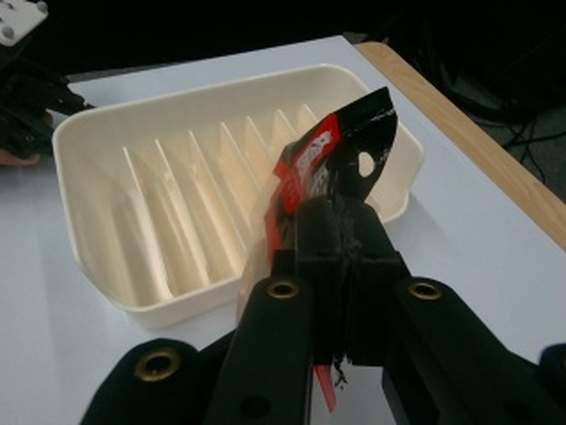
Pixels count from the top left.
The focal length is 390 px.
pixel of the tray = (184, 193)
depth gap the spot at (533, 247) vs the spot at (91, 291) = 5.7cm
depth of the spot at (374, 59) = 55.0cm
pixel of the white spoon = no white spoon in view
